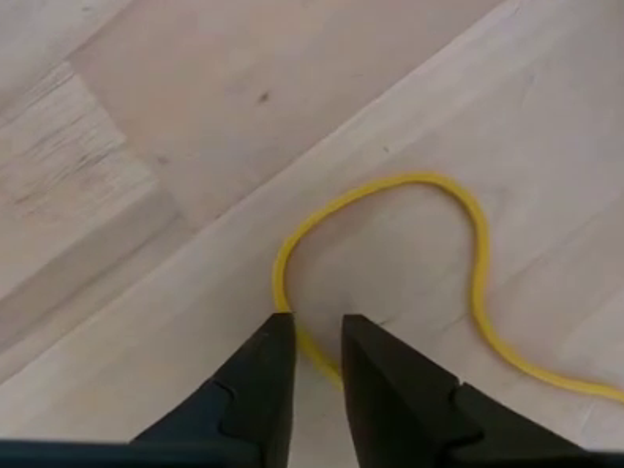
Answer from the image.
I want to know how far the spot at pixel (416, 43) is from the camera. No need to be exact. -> 11 centimetres
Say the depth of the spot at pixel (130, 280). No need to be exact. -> 11 centimetres
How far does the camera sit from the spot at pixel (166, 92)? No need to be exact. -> 11 centimetres
